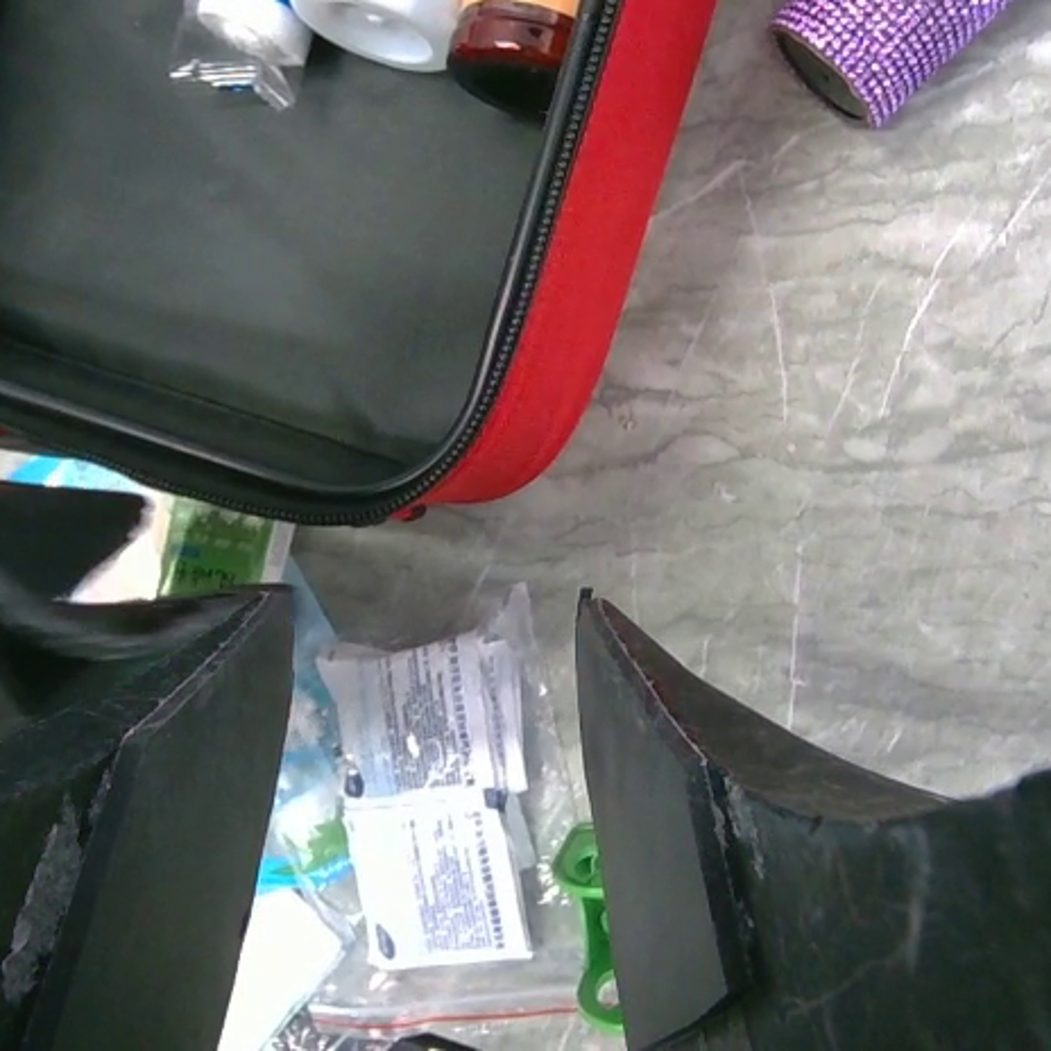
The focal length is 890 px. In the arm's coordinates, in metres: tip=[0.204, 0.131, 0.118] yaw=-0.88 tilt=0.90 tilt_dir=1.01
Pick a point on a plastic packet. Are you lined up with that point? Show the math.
Plastic packet: at (243, 44)
Going straight down, the gripper lands at: (591, 554)
Offset right in the picture ~ -0.092 m
Offset up in the picture ~ 0.142 m
Picture right, in the arm's axes = (cos(yaw), sin(yaw)) = (cos(-0.88), sin(-0.88)) = (0.637, -0.771)
Picture up, in the arm's axes = (-sin(yaw), cos(yaw)) = (0.771, 0.637)
Move = offset right * picture right + offset up * picture up = -0.092 * (0.637, -0.771) + 0.142 * (0.771, 0.637) = (0.051, 0.161) m
Target = tip + move = (0.204, 0.131) + (0.051, 0.161) = (0.255, 0.292) m
Distance to move = sqrt(0.051**2 + 0.161**2) = 0.169 m
Lined up (within 0.02 m)? 0.169 >= 0.02, so no
